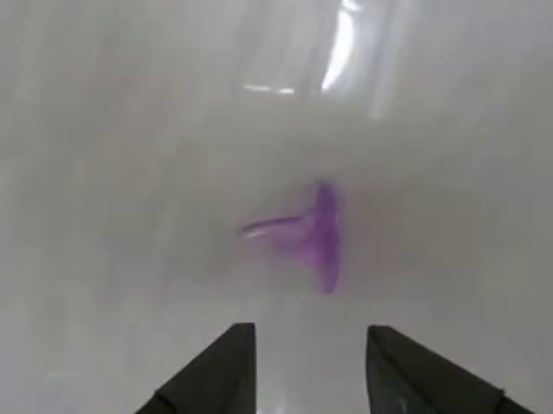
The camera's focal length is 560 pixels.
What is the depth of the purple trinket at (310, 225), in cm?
11.9
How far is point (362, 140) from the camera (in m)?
0.117
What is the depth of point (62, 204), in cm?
11.0
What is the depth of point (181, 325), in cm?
12.3
